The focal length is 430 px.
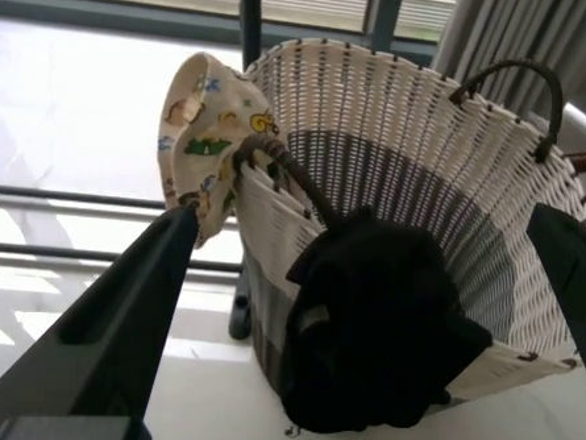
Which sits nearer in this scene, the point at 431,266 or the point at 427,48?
the point at 431,266

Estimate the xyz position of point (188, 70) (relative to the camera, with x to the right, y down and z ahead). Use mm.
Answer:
(-96, -140, 410)

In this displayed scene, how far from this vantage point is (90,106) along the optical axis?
1.154 meters

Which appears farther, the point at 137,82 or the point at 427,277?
the point at 137,82

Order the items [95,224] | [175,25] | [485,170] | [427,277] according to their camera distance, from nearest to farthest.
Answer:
[427,277], [485,170], [95,224], [175,25]

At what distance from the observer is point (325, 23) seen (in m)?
1.387

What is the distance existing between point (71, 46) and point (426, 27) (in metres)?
1.096

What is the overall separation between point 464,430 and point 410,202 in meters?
0.402

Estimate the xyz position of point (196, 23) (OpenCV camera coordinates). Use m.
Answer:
(-0.298, -0.619, 1.372)

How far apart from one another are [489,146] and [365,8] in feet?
3.193

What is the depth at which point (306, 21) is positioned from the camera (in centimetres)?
139.0

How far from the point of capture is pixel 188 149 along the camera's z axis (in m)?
0.417

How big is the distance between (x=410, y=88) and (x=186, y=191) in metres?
0.365

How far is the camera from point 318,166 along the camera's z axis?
747mm

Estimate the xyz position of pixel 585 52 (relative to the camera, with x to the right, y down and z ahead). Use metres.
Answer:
(0.793, -0.457, 1.090)

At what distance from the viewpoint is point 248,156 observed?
1.307ft

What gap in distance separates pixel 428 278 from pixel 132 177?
829 mm

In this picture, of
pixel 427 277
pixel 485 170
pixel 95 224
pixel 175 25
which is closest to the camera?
pixel 427 277

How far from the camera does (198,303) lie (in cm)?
81.4

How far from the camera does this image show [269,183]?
0.400 m

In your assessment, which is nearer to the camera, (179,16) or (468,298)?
(468,298)

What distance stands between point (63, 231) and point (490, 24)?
113.5 cm

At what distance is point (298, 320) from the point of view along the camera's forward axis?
33.7cm
